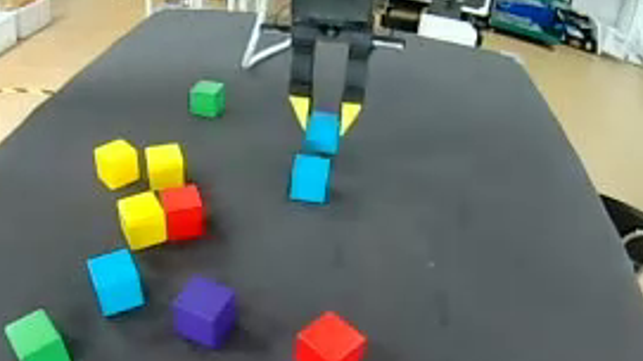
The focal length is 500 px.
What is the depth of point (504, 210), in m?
0.445
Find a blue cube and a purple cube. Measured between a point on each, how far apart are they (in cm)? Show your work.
Blue cube: at (117, 279), depth ≈ 31.8 cm
Purple cube: at (207, 307), depth ≈ 30.5 cm
Gap across the image ≈ 6.5 cm
Depth gap = 31.8 - 30.5 = 1.3 cm
Total distance = √(gap across the image² + depth gap²) = √(6.5² + 1.3²) = 6.6 cm
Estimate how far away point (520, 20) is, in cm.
343.7
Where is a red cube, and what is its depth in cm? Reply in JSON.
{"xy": [328, 350], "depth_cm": 29.0}
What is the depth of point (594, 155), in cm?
217.8
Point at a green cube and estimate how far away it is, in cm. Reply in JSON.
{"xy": [32, 333], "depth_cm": 27.5}
